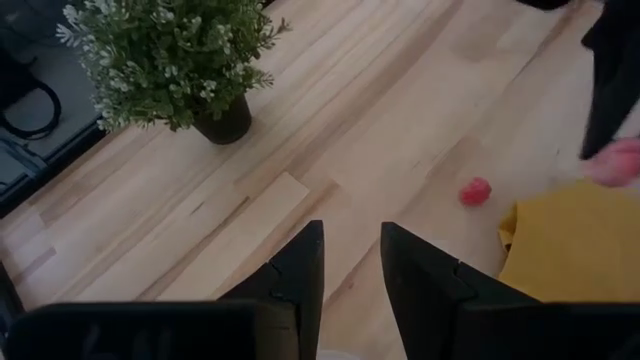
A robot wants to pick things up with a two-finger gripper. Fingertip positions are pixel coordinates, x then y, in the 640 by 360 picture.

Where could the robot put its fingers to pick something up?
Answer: [[454, 211], [491, 177]]

